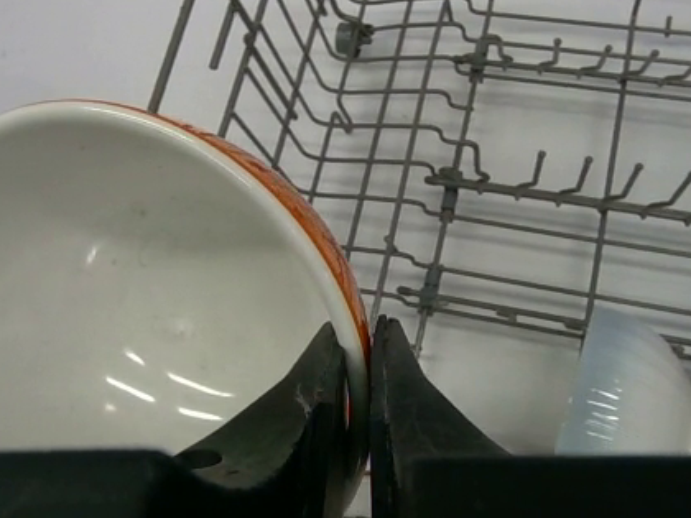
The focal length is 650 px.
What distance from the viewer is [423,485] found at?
1.30 inches

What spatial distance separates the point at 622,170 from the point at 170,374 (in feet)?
1.266

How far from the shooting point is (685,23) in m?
0.487

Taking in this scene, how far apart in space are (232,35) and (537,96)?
27.7 centimetres

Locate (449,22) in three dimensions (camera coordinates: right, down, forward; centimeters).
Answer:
(8.3, -18.7, 50.5)

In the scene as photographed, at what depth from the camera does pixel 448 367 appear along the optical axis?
0.460 metres

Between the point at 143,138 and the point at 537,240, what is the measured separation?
1.220ft

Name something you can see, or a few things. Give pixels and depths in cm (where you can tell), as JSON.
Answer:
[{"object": "bowl", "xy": [104, 286], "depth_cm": 19.2}, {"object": "grey wire dish rack", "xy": [598, 96]}]

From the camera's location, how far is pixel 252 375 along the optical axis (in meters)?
0.191

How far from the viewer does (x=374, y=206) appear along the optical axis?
503 millimetres

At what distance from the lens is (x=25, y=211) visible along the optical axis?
17.2 cm

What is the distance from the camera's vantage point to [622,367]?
0.994ft

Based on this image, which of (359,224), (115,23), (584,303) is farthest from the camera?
(115,23)

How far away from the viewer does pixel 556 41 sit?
49.6 centimetres

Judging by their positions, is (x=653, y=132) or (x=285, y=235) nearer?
(x=285, y=235)

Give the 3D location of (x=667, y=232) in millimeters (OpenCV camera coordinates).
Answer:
(230, -19, 450)

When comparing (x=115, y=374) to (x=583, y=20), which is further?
(x=583, y=20)

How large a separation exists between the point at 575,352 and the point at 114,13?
517 mm
